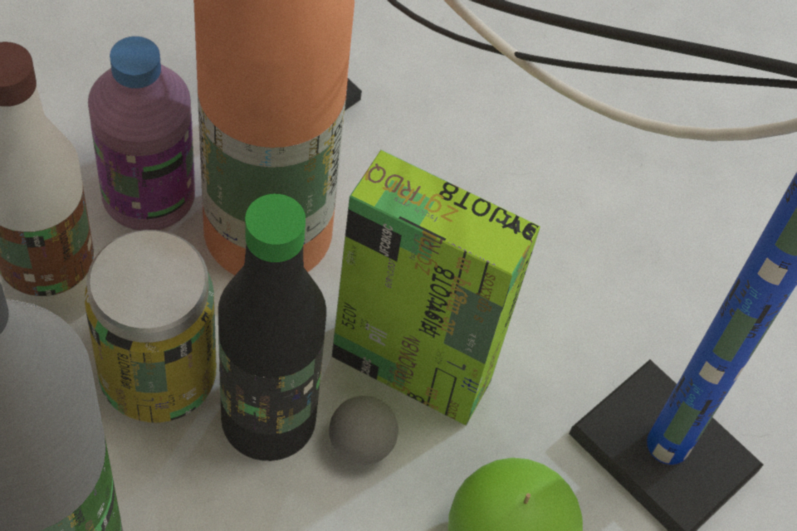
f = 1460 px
How do the surface at (x=272, y=221) and the ball at (x=364, y=430) compare, which is closer to the camera? -> The surface at (x=272, y=221)
Tell me the distance from the camera to the bottle at (x=271, y=337). Answer in centimeters. Roughly is fine. -> 78 cm
The box at (x=427, y=284) from the ball at (x=364, y=430), distance, in centimeters? Roughly is fine. -> 11 cm
distance from the bottle at (x=271, y=337) to the surface at (x=243, y=394), in centimeters? Roughly is fine. -> 7 cm
